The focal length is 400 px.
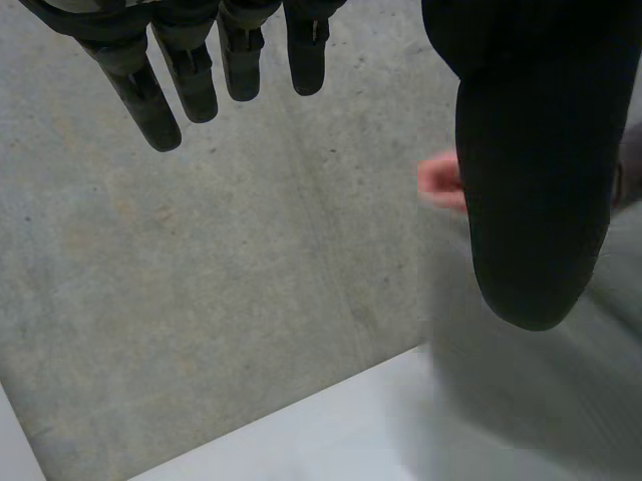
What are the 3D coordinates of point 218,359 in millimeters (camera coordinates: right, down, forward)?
(-187, 208, 707)

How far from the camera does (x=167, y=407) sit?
27.06 inches

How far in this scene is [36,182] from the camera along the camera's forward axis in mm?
620

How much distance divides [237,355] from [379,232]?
35.4cm

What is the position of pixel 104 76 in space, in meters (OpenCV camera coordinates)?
(-0.352, -0.271, 0.632)

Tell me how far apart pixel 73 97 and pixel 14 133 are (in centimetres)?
10.4

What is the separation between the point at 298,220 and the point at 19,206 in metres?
0.449

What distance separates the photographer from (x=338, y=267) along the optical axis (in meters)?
0.758

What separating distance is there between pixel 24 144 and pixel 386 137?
61.7 cm

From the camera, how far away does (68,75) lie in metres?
0.623

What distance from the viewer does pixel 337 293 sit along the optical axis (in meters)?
0.759

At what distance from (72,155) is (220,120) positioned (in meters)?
0.243

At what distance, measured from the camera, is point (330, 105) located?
0.738 m

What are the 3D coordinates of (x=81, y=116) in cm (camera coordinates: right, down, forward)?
(-38.8, -20.6, 63.1)

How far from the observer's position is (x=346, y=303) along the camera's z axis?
2.511ft

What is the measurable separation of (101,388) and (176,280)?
0.218 meters

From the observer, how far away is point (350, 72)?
2.443 feet

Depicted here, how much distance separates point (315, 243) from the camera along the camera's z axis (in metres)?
0.743
